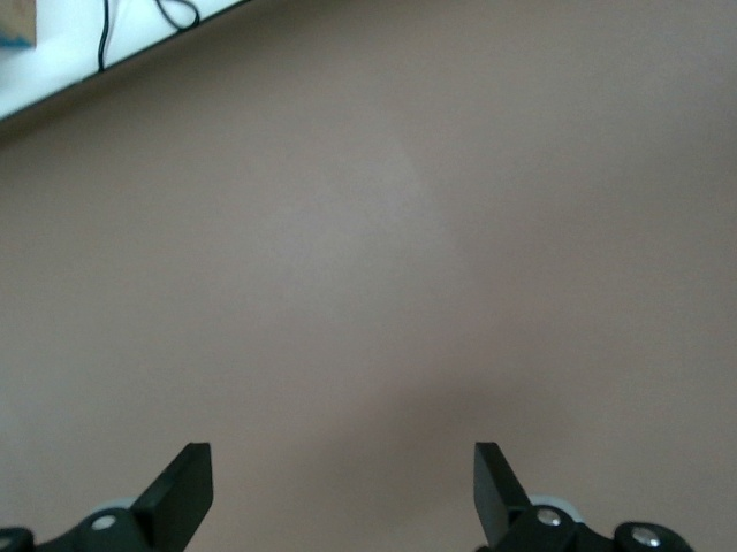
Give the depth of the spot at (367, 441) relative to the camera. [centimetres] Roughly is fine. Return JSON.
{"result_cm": 50}
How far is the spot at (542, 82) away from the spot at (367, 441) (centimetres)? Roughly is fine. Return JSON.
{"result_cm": 45}
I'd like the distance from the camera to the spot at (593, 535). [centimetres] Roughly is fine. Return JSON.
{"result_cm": 10}
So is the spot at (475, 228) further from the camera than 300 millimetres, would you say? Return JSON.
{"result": true}
